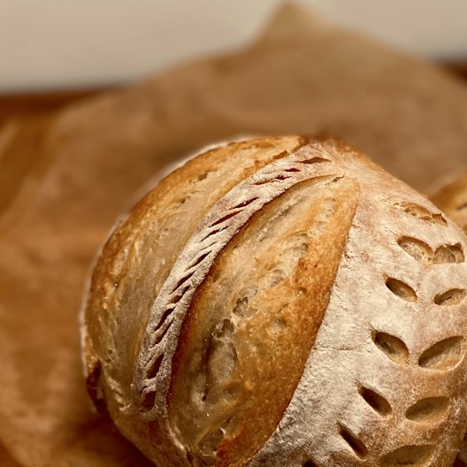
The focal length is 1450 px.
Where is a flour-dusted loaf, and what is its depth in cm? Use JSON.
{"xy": [292, 334], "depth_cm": 66.8}
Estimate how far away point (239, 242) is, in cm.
69.6
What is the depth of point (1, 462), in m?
0.790
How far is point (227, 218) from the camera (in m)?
0.699
